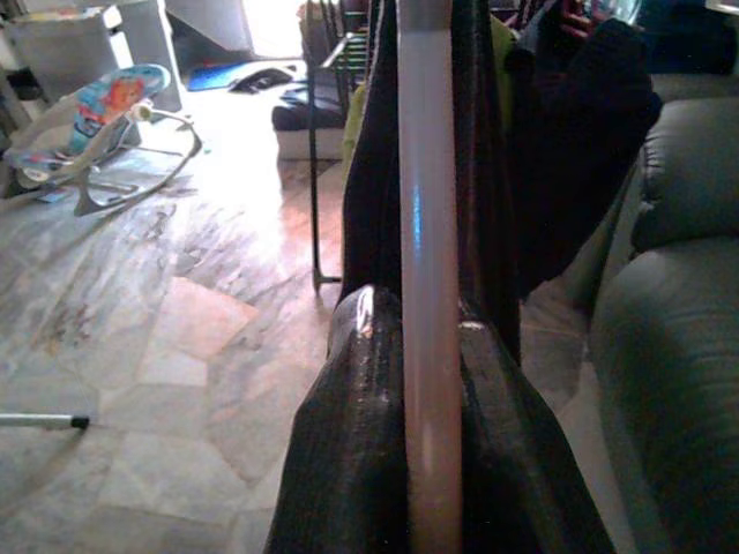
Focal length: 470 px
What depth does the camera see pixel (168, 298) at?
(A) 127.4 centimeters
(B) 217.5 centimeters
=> A
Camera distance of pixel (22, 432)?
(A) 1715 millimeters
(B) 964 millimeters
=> B
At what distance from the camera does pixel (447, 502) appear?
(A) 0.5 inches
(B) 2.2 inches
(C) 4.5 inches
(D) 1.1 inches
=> B
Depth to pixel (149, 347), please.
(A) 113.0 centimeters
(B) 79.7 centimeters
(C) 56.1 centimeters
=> A
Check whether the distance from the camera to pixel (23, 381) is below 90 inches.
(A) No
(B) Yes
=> B
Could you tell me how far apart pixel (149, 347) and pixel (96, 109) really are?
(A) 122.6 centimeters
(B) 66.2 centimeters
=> A
